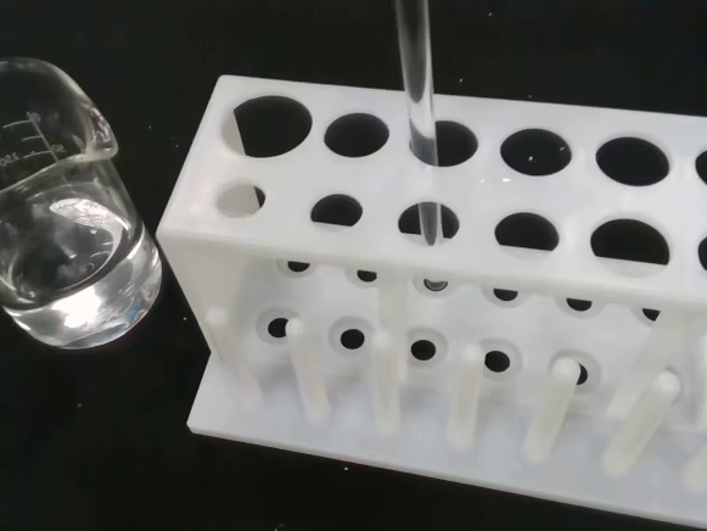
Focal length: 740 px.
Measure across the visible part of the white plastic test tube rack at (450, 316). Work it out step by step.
True span ~ 13.1 cm
Edge pixels: (428, 475), (461, 98)
Apparent span = sqrt((461 - 428)**2 + (475 - 98)**2) = 378 px
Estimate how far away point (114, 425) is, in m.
0.289
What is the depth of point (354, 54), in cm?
38.8
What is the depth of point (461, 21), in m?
0.395
